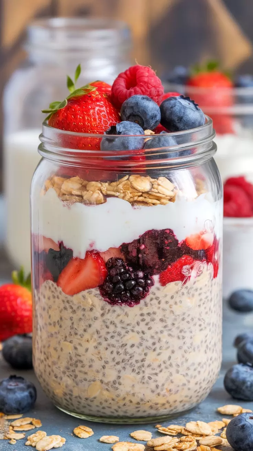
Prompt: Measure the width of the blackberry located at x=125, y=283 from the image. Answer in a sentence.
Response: I'd say 1.9 cm.

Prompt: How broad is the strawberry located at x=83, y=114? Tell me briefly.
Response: Probably around 3.2 cm.

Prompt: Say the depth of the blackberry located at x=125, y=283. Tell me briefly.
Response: 39.9 cm from the camera.

